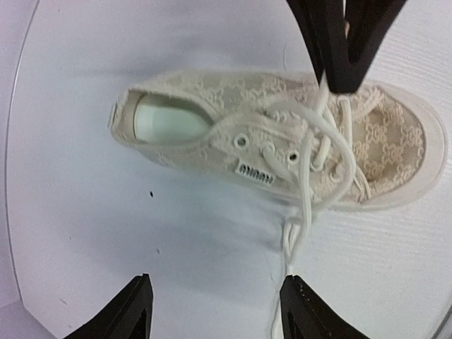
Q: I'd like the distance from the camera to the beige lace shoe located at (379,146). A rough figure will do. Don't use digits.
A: fourteen centimetres
